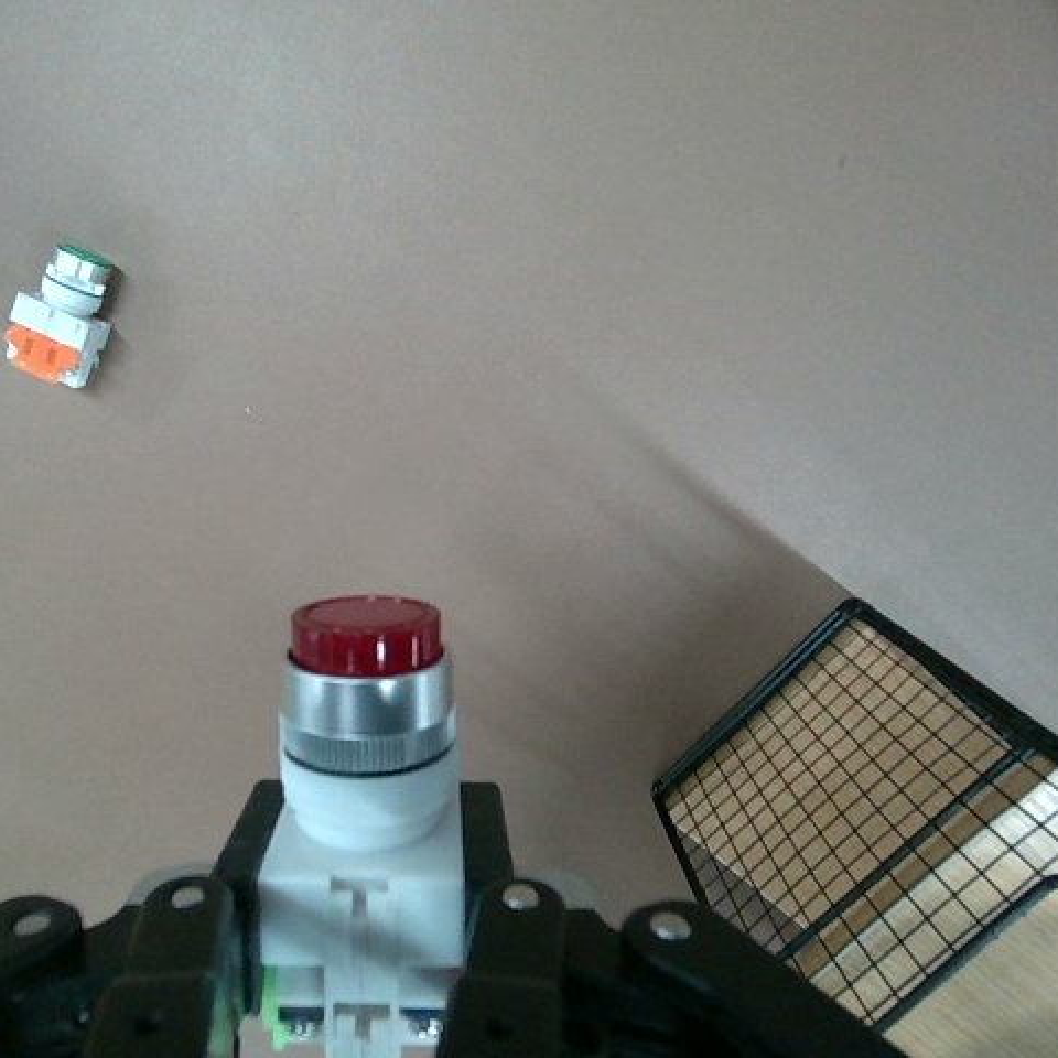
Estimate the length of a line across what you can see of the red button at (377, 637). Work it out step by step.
True size ~ 2.3 cm
Endpoints: (294, 637), (439, 637)
Size in pixels = 439 - 294 = 145 px
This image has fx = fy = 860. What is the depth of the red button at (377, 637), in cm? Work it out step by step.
Distance from the camera = focal length * true size / size in pixels = 860 * 2.3 / 145 = 13.6 cm
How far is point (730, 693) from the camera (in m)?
0.476
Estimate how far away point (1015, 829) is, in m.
0.305
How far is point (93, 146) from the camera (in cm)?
41.0
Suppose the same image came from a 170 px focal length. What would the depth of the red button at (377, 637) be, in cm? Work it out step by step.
Distance from the camera = focal length * true size / size in pixels = 170 * 2.3 / 145 = 2.7 cm
